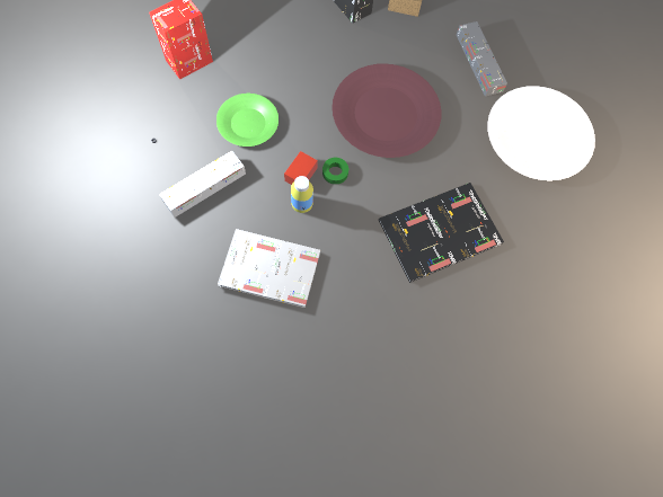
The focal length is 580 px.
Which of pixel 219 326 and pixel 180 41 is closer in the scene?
pixel 219 326

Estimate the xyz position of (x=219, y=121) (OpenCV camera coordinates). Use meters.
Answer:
(-0.255, -0.291, 1.336)

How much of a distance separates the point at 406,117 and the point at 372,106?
85 mm

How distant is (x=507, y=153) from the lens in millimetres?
1344

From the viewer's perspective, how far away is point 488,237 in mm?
1271

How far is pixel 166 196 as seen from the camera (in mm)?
1243

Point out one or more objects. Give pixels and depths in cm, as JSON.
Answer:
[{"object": "block", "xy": [301, 168], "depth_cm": 128.1}, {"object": "book", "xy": [270, 268], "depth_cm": 122.1}, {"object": "plate", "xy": [387, 111], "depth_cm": 138.0}]

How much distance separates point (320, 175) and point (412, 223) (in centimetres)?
23.4

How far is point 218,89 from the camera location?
1386 mm

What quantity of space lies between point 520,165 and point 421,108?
26.6 cm

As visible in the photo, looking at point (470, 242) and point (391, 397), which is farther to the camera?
point (470, 242)

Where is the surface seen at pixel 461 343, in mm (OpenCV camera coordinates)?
(269, 195, 1198)

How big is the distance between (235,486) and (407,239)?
1.972 ft

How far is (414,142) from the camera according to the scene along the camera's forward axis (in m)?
1.342

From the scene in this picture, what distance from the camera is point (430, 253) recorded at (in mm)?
1252

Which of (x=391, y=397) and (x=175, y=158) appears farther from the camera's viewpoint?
(x=175, y=158)

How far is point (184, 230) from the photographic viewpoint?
125.9 centimetres

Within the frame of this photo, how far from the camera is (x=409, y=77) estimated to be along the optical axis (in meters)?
1.401
